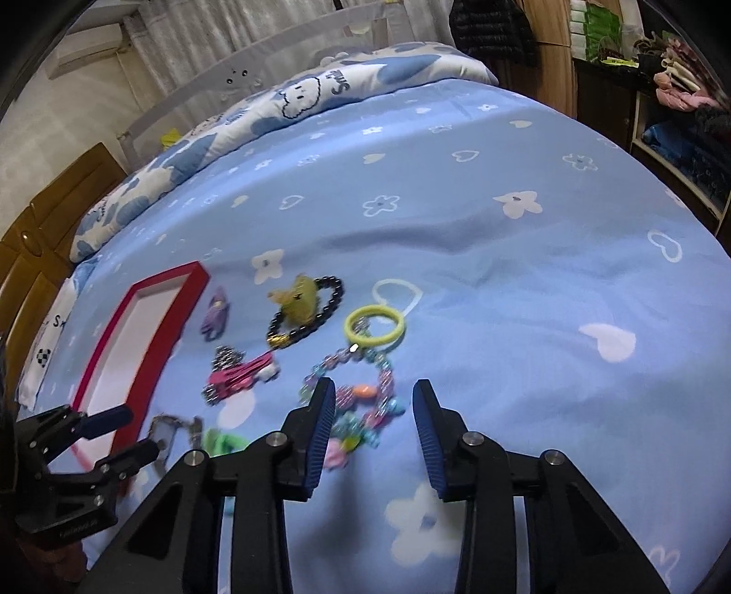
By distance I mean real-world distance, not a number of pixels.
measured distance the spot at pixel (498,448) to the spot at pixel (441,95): 79 cm
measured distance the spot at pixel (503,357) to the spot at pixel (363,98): 94 cm
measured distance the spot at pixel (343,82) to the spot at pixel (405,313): 92 cm
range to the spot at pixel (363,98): 73 cm
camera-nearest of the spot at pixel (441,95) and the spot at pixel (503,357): The spot at pixel (503,357)
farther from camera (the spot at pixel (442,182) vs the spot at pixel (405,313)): The spot at pixel (442,182)
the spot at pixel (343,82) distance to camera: 69 cm
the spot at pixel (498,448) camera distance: 7 cm
